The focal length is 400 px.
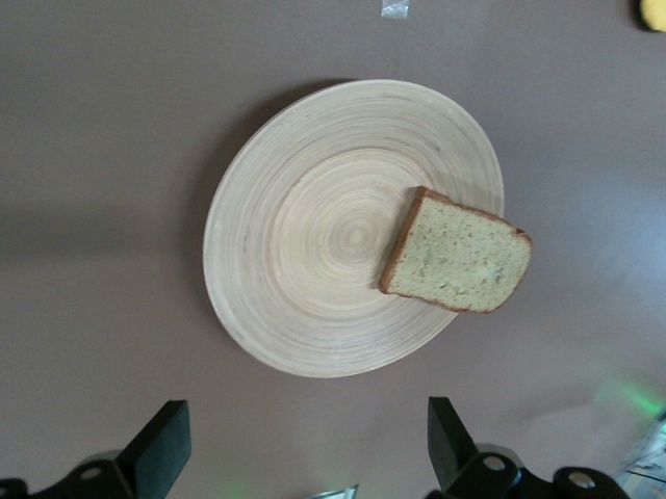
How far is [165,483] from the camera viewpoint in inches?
5.12

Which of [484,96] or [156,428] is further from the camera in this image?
[484,96]

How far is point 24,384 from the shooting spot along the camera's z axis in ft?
1.181

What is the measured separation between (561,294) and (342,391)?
0.352 m

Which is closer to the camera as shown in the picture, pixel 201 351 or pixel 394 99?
pixel 394 99

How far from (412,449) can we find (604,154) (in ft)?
1.647

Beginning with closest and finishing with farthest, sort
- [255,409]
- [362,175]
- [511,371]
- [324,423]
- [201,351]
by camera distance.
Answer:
[362,175] → [201,351] → [255,409] → [324,423] → [511,371]

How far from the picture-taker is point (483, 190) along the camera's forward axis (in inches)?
15.99

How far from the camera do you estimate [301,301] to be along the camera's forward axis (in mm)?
412

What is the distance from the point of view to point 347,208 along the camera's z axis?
0.389 meters

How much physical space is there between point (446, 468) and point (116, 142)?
0.307m

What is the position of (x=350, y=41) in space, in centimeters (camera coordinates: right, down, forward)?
(1.1, -17.6, 33.1)

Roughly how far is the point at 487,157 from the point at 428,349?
10.76 inches

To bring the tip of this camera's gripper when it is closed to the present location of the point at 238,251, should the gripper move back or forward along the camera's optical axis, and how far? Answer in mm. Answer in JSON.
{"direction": "forward", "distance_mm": 185}

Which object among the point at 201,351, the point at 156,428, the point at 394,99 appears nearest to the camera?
the point at 156,428

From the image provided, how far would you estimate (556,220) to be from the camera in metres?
0.516

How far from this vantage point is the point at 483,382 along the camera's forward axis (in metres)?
0.623

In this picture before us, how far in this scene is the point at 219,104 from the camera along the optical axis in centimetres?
31.6

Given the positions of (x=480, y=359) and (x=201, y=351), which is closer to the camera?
(x=201, y=351)

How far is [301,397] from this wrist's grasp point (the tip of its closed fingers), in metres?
0.354

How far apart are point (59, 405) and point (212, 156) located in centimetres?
28.3

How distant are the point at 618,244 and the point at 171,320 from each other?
61.3 centimetres

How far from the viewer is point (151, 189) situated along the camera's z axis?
327 millimetres

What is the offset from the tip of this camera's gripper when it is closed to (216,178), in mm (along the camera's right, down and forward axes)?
(-92, -127, 180)

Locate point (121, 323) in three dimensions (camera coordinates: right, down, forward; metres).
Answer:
(-0.198, 0.064, 0.369)

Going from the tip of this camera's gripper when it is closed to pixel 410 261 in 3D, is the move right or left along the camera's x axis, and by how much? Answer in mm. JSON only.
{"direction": "right", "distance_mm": 86}

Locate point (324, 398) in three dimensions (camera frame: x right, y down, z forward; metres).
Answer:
(-0.015, 0.184, 0.512)
